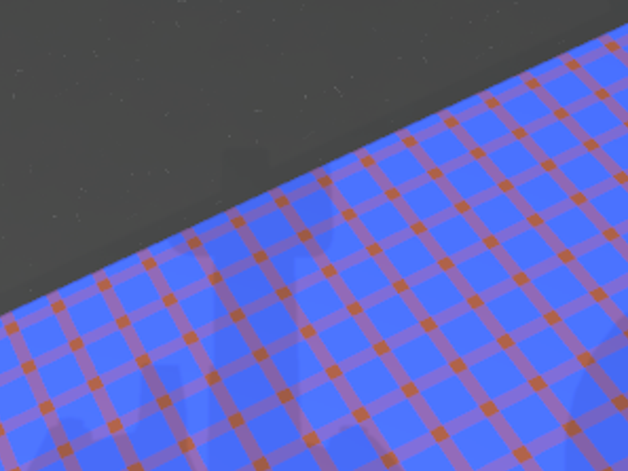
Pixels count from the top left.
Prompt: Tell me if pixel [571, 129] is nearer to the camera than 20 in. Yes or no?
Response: Yes.

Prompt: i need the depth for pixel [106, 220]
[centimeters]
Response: 113.8 cm.

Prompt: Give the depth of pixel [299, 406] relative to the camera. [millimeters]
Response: 223 mm.

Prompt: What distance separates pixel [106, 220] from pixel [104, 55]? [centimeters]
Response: 21.4 cm.

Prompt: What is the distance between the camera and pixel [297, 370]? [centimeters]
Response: 22.7 cm.

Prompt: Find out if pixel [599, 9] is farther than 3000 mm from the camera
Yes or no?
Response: No.

